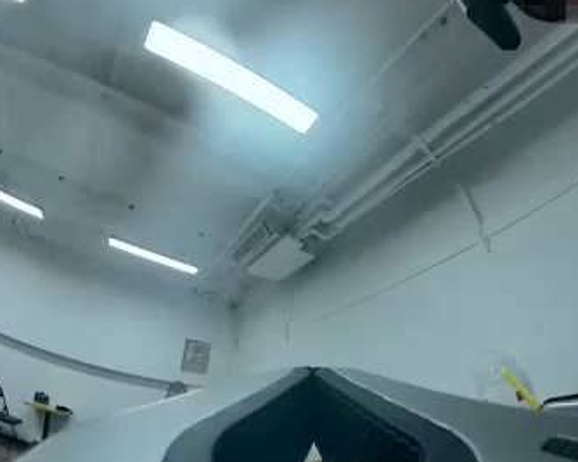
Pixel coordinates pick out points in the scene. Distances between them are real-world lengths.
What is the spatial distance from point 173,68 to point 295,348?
341.8cm

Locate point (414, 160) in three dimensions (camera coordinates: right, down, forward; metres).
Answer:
(1.018, -0.594, 1.950)

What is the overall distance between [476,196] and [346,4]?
192.0 centimetres

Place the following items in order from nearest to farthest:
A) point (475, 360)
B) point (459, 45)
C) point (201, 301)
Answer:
point (475, 360)
point (459, 45)
point (201, 301)

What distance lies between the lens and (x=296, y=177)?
3044mm

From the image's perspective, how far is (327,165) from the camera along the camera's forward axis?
3.024 metres

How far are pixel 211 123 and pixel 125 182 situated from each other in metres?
1.502

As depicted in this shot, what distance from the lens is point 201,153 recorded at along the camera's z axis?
8.956 ft

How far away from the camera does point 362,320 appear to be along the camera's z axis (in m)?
2.451

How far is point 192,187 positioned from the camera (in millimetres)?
3209

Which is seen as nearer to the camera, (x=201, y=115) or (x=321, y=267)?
(x=201, y=115)

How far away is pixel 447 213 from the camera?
2.028m

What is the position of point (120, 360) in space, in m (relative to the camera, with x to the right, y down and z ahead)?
(-2.802, 2.081, 3.672)

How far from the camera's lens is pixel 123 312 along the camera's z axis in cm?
405.8

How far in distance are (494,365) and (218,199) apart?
3.273 m

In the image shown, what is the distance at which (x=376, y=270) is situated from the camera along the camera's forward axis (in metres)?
2.537

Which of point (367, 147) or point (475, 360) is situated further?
point (367, 147)

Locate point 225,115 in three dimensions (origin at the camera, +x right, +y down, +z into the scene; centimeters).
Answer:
(-64.9, -116.5, 250.6)

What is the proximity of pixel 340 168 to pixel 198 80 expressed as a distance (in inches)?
63.08

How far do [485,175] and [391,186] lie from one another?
0.819 meters

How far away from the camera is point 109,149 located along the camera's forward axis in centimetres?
274.6

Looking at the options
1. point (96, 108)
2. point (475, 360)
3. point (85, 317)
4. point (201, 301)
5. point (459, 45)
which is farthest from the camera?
point (201, 301)

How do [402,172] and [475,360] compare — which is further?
[402,172]
